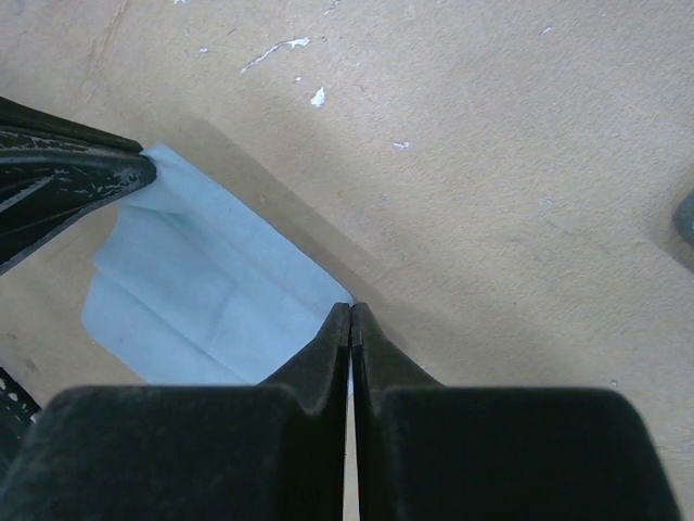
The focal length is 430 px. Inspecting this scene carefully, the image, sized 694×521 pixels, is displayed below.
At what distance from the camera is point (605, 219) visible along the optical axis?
0.14 metres

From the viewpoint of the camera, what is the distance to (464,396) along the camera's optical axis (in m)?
0.03

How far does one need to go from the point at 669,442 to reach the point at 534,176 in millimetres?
109

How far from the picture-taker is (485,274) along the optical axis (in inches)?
6.27

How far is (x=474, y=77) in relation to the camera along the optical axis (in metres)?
0.15

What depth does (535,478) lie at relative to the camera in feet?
0.10

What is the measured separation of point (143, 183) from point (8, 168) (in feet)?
0.15

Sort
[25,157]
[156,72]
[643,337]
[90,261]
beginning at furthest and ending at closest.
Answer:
1. [90,261]
2. [156,72]
3. [643,337]
4. [25,157]

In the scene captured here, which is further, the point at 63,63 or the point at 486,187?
the point at 63,63

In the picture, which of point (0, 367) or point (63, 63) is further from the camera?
point (0, 367)

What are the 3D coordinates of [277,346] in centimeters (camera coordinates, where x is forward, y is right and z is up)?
(18.7, -3.4, -3.5)

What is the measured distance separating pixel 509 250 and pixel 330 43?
10.1cm

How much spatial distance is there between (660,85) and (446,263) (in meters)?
0.09

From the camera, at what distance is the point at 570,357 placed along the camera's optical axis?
157 mm

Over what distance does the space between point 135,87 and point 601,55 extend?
182 mm

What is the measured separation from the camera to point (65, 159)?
13.3 centimetres

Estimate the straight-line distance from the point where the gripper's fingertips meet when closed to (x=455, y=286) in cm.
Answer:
4.3

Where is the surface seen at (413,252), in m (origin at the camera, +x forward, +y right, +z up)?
(0.165, 0.023, 0.005)

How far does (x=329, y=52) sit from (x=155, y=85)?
0.258ft

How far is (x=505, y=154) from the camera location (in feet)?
0.49

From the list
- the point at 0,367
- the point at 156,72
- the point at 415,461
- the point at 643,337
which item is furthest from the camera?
the point at 0,367

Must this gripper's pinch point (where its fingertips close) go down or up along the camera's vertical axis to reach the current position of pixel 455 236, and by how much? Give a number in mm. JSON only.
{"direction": "up", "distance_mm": 27}

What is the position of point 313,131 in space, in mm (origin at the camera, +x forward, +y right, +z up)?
(166, -16, 52)

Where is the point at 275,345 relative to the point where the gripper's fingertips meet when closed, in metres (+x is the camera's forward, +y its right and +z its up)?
(0.038, -0.033, -0.019)

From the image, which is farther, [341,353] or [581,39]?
[581,39]

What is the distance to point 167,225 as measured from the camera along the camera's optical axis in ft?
0.62

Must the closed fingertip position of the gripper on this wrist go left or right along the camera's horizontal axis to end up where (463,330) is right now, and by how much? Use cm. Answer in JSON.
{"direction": "right", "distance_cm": 4.4}
